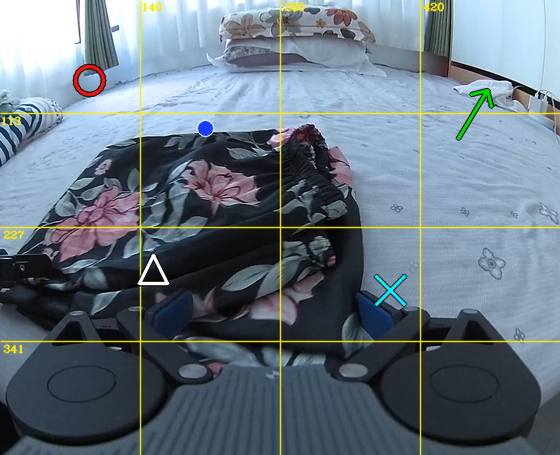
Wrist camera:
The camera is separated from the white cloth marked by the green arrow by seventy-seven centimetres.
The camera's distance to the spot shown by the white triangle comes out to fourteen centimetres.
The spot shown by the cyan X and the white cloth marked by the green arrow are one hundred thirteen centimetres apart.
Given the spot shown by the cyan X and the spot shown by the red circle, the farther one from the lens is the spot shown by the red circle.
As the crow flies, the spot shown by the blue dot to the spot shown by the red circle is one hundred sixty-nine centimetres.
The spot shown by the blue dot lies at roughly forty-four centimetres from the camera.
